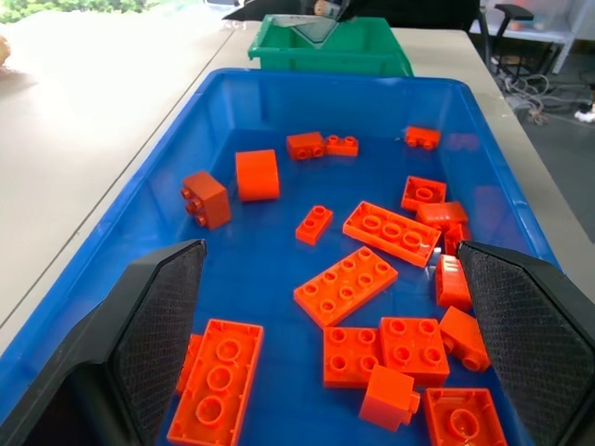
Of the spot at pixel (406, 115) and the spot at pixel (419, 251), the lower depth value goes to the spot at pixel (419, 251).
By my estimate, the spot at pixel (2, 373) is 13.4cm from the camera.
Between the spot at pixel (510, 375) and the spot at pixel (378, 395), the one that lies farther from the camera is the spot at pixel (378, 395).
By my estimate, the spot at pixel (219, 271) is 23.8cm from the camera.
Along the camera's viewing axis, the spot at pixel (227, 283) is 23.1cm out.
